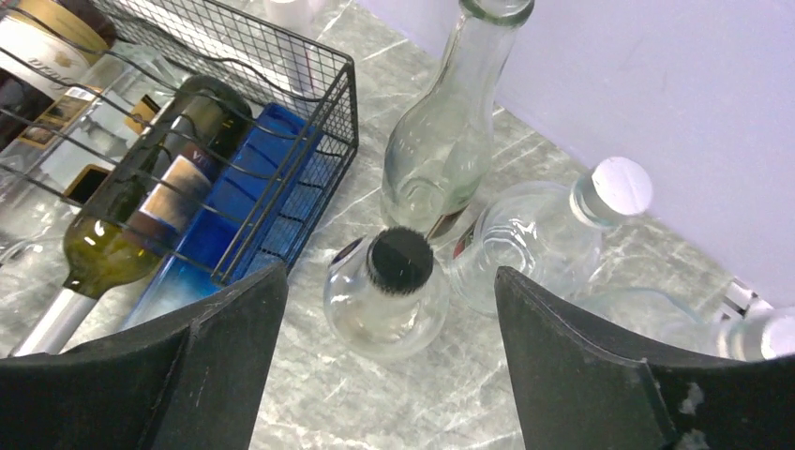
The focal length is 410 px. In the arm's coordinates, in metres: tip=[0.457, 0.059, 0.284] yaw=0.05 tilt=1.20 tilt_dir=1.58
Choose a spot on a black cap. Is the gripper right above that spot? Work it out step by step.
Black cap: at (398, 253)
Spot straight below the gripper: (386, 284)
Error right in the picture ≈ 0.005 m
Error up in the picture ≈ 0.013 m
Picture right, in the arm's axes = (cos(yaw), sin(yaw)) = (cos(0.05), sin(0.05)) = (0.999, 0.050)
Picture up, in the arm's axes = (-sin(yaw), cos(yaw)) = (-0.050, 0.999)
Move = error right * picture right + error up * picture up = 0.005 * (0.999, 0.050) + 0.013 * (-0.050, 0.999) = (0.004, 0.013) m
Target = tip + move = (0.457, 0.059) + (0.004, 0.013) = (0.461, 0.072) m
Distance to move = sqrt(0.004^2 + 0.013^2) = 0.014 m
Lined up (within 0.02 m)? 0.014 < 0.02, so yes
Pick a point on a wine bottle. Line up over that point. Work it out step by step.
Wine bottle: at (114, 252)
Spot straight below the gripper: (386, 284)
Error right in the picture ≈ -0.222 m
Error up in the picture ≈ 0.055 m
Picture right, in the arm's axes = (cos(yaw), sin(yaw)) = (cos(0.05), sin(0.05)) = (0.999, 0.050)
Picture up, in the arm's axes = (-sin(yaw), cos(yaw)) = (-0.050, 0.999)
Move = error right * picture right + error up * picture up = -0.222 * (0.999, 0.050) + 0.055 * (-0.050, 0.999) = (-0.225, 0.044) m
Target = tip + move = (0.457, 0.059) + (-0.225, 0.044) = (0.232, 0.103) m
Distance to move = sqrt((-0.225)^2 + 0.044^2) = 0.229 m
Already lined up (within 0.02 m)? 0.229 >= 0.02, so no
